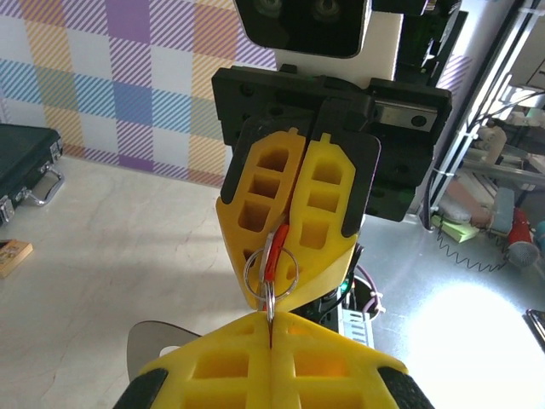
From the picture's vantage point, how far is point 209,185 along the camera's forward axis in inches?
30.10

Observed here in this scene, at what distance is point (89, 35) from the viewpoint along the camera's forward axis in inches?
26.64

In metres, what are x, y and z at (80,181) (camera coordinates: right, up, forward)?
(-0.378, 0.048, 0.670)

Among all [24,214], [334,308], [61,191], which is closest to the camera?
[334,308]

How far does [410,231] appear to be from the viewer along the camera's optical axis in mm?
718

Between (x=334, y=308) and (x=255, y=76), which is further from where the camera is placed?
(x=334, y=308)

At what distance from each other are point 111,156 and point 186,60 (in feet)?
1.028

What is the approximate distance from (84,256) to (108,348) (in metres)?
0.172

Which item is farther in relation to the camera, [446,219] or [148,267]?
[446,219]

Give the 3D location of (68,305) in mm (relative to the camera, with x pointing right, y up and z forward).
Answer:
(-265, -133, 441)

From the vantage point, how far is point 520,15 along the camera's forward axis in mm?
542

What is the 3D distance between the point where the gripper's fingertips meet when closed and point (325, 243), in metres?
0.036

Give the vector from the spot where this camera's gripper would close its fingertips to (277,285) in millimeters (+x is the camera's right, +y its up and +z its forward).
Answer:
(2, 9, 18)

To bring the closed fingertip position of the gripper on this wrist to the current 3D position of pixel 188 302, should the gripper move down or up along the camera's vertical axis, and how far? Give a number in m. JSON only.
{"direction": "down", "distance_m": 0.104}

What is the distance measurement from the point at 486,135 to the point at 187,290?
1042mm

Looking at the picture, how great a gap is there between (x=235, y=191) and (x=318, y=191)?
0.099ft

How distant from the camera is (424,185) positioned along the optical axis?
741 millimetres

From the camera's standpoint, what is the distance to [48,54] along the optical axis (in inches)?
27.88

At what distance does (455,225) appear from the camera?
28.58 inches

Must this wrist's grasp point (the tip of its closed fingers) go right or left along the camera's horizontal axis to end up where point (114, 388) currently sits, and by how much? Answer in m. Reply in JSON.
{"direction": "left", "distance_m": 0.170}

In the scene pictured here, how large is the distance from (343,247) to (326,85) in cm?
7.3

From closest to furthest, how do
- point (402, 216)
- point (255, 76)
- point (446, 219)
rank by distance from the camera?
1. point (255, 76)
2. point (402, 216)
3. point (446, 219)

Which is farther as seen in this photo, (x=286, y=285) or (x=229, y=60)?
(x=229, y=60)

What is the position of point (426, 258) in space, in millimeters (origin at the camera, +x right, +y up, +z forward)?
(307, -103, 646)

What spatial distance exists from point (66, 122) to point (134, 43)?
27.2 centimetres

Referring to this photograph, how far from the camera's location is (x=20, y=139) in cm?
64.2

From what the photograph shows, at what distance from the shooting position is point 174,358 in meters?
0.068
